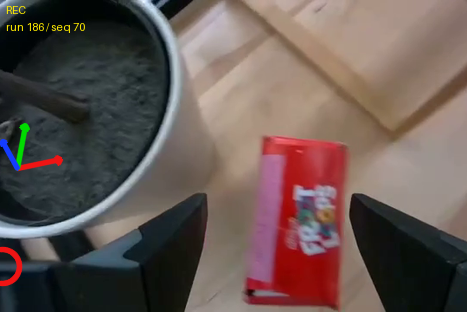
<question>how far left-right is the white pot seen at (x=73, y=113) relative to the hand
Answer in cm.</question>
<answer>9.4 to the left</answer>
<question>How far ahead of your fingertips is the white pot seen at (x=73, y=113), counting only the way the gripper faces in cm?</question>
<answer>3.0</answer>
